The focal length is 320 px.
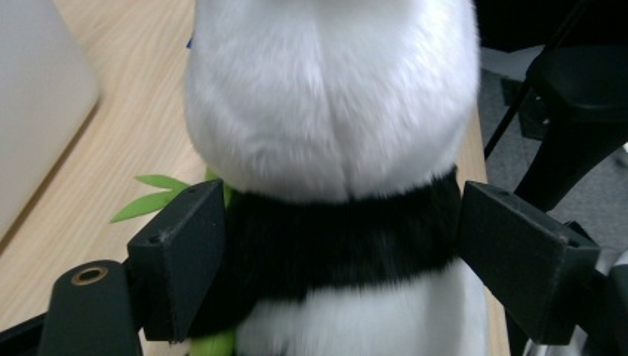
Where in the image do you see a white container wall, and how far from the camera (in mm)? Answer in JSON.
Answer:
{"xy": [36, 97], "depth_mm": 223}

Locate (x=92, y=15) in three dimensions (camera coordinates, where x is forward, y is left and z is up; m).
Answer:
(0.369, 0.257, 0.188)

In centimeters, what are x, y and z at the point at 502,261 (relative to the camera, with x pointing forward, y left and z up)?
(7.7, -4.5, -2.0)

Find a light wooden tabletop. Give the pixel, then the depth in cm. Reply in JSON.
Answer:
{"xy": [126, 111], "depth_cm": 29.2}

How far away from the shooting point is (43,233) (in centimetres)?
22.5

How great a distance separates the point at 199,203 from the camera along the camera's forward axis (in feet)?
0.263

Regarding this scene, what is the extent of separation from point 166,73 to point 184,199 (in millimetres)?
289

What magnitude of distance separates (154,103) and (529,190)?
0.477 m

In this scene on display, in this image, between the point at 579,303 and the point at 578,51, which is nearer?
the point at 579,303

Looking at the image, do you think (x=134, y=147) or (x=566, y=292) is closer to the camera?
(x=566, y=292)

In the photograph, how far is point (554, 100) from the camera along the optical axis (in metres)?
0.304

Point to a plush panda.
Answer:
(331, 111)

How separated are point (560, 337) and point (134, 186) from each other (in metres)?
0.268

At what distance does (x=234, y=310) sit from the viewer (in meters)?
0.110

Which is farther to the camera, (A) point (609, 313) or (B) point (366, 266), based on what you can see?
(B) point (366, 266)

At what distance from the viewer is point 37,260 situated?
215 millimetres

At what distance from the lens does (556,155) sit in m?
0.375

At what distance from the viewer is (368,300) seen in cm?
10.5

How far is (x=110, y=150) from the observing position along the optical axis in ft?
0.877

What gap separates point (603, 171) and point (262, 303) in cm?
151.6
